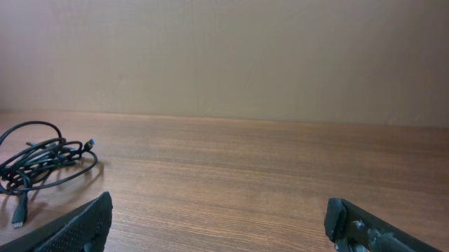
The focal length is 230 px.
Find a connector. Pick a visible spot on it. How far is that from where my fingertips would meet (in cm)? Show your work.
Where the fingertips would meet: pixel (221, 208), depth: about 9.5 cm
Connector: pixel (19, 217), depth: about 32.8 cm
Forward = object depth - fingertip depth = 32.8 - 9.5 = 23.3 cm
Right of the fingertips: about -29.5 cm
Down from the fingertips: about 9.9 cm
Straight-line distance = sqrt(forward^2 + right^2 + down^2) = sqrt(23.3^2 + (-29.5)^2 + 9.9^2) = 38.9 cm
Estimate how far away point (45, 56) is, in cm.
69.4
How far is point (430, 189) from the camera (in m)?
0.357
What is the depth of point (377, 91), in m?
0.544
